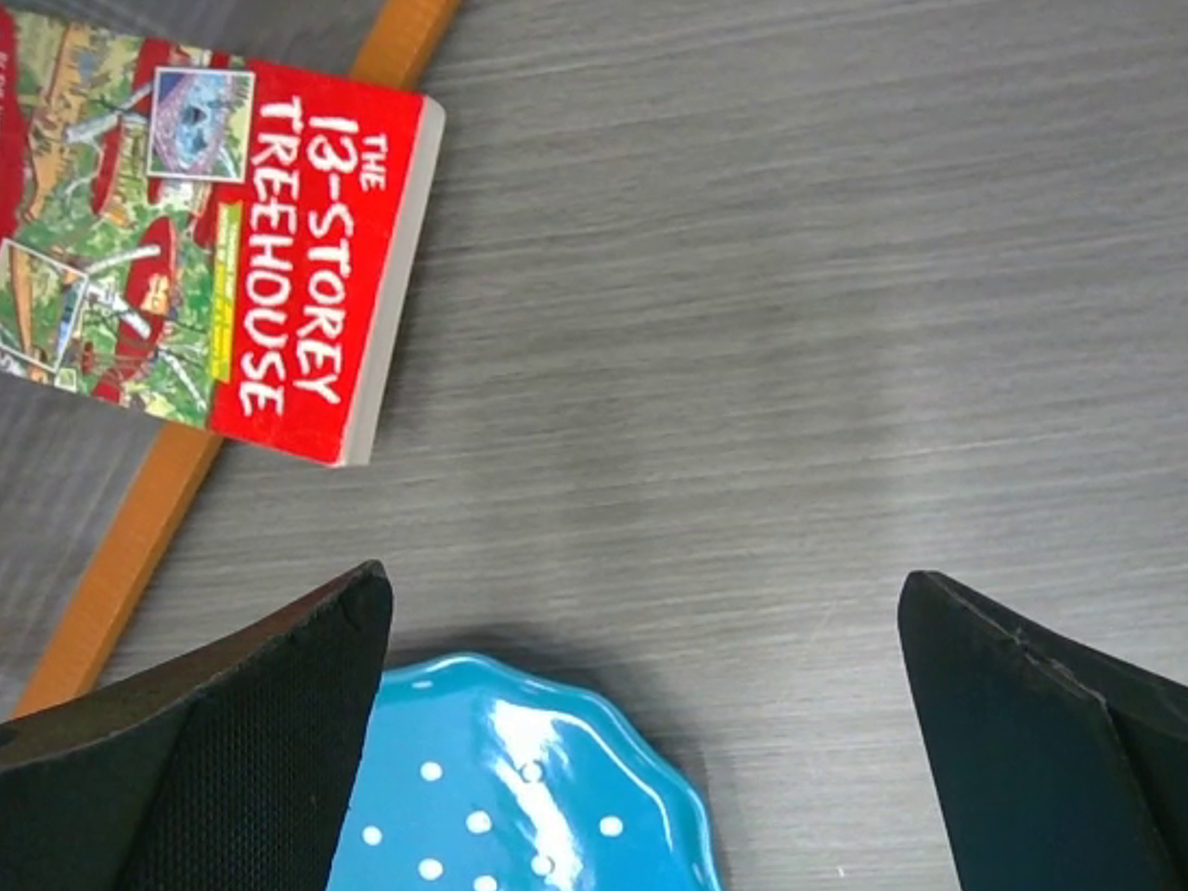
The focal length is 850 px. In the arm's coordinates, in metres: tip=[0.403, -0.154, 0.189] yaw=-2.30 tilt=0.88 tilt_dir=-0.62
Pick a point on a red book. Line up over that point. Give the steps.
Red book: at (200, 215)
Spot straight below the gripper: (716, 534)
Offset right in the picture ≈ -0.178 m
Offset up in the picture ≈ 0.112 m
Picture right, in the arm's axes = (cos(yaw), sin(yaw)) = (cos(-2.30), sin(-2.30)) = (-0.666, -0.746)
Picture up, in the arm's axes = (-sin(yaw), cos(yaw)) = (0.746, -0.666)
Move = offset right × picture right + offset up × picture up = -0.178 × (-0.666, -0.746) + 0.112 × (0.746, -0.666) = (0.202, 0.058) m
New position = tip + move = (0.403, -0.154) + (0.202, 0.058) = (0.605, -0.096) m
Distance to move = √(0.202² + 0.058²) = 0.210 m
Already lined up (within 0.02 m)? 0.210 ≥ 0.02, so no
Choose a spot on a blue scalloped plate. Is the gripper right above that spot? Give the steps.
Blue scalloped plate: at (523, 859)
Spot straight below the gripper: (716, 534)
Offset right in the picture ≈ -0.074 m
Offset up in the picture ≈ -0.127 m
Picture right, in the arm's axes = (cos(yaw), sin(yaw)) = (cos(-2.30), sin(-2.30)) = (-0.666, -0.746)
Picture up, in the arm's axes = (-sin(yaw), cos(yaw)) = (0.746, -0.666)
Move = offset right × picture right + offset up × picture up = -0.074 × (-0.666, -0.746) + (-0.127) × (0.746, -0.666) = (-0.045, 0.140) m
New position = tip + move = (0.403, -0.154) + (-0.045, 0.140) = (0.358, -0.014) m
Distance to move = √((-0.045)² + 0.140²) = 0.147 m
Lined up (within 0.02 m)? 0.147 ≥ 0.02, so no
